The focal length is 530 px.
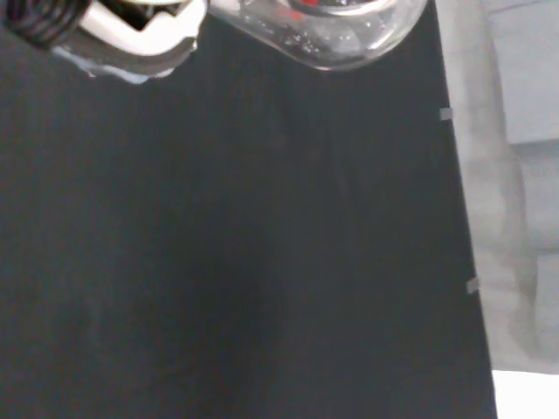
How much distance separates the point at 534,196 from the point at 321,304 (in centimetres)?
60.1

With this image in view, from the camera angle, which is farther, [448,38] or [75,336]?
[448,38]

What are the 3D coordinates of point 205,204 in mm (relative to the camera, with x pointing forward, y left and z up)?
(441, 63, 5)

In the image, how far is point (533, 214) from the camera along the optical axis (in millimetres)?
971

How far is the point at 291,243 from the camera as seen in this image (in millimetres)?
516

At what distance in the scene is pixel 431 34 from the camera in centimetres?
78.6

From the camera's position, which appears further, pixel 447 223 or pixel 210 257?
pixel 447 223

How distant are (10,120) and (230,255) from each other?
19.8 centimetres

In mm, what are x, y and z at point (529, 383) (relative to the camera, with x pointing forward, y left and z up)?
(1024, -471, -330)

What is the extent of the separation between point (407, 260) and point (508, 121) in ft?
1.431

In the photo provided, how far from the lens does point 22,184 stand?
1.097 feet

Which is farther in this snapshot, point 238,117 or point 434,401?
point 434,401

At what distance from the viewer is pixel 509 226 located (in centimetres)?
100.3

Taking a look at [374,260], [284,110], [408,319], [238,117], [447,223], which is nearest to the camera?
[238,117]

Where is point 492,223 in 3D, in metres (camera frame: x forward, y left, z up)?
(1.022, -0.400, -0.026)

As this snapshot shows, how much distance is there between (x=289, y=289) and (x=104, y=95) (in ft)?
0.793

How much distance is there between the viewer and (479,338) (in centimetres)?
81.4

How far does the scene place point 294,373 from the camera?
0.503m

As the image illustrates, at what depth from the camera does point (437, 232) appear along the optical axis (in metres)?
0.742

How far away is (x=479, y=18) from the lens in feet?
3.159

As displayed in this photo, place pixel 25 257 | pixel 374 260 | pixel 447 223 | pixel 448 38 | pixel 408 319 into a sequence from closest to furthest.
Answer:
pixel 25 257
pixel 374 260
pixel 408 319
pixel 447 223
pixel 448 38

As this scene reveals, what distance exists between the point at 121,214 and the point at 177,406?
15.1cm

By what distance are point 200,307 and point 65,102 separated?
183 millimetres
